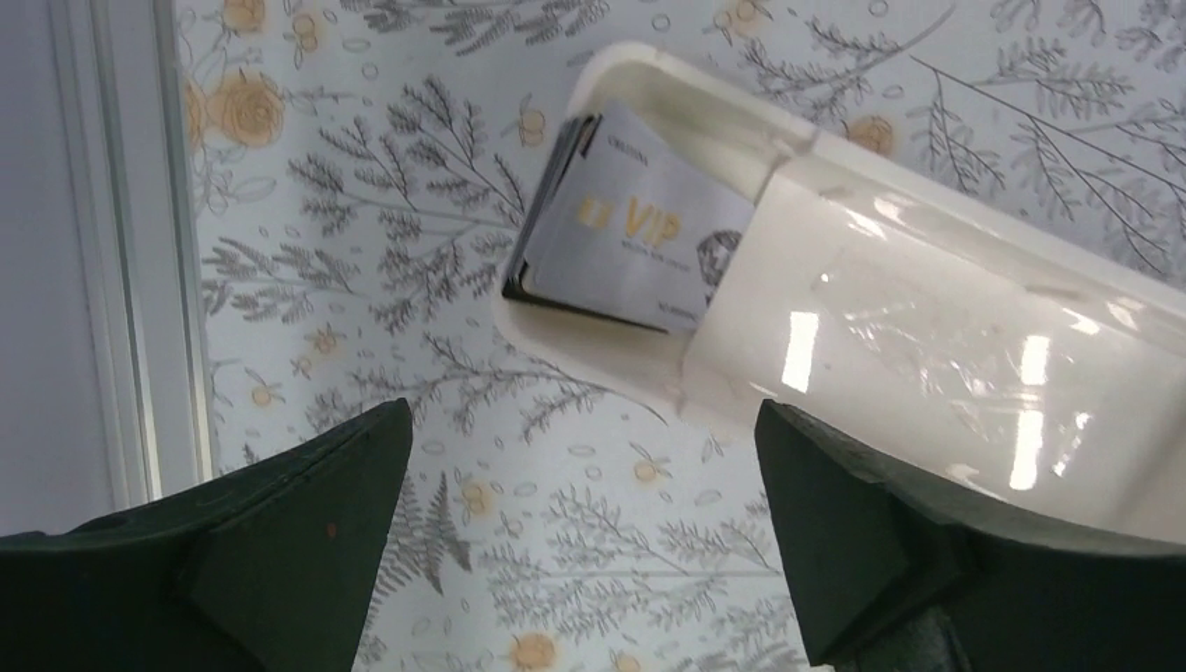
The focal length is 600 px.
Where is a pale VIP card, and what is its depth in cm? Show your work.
Pixel: (648, 223)
Opposite edges: (599, 311), (676, 155)
Size in pixels = √((676 - 599)² + (311 - 155)²) = 174 px
Physical size ≈ 5.7 cm
Depth = focal length × physical size / size in pixels = 600 × 5.7 / 174 = 19.7 cm
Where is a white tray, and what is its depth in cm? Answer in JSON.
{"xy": [916, 318], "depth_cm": 23.3}
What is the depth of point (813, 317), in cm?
23.7
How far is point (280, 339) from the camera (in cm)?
26.6
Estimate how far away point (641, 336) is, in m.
0.232
